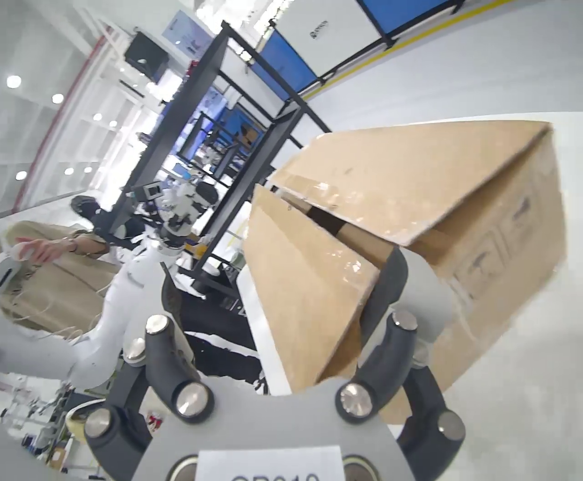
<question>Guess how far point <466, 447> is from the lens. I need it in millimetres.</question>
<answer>186</answer>
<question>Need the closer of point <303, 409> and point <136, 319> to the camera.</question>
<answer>point <303, 409></answer>
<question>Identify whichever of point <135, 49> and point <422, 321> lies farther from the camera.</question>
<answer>point <135, 49></answer>
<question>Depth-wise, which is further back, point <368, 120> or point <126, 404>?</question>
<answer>point <368, 120></answer>
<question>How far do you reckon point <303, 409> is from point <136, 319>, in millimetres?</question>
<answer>74</answer>
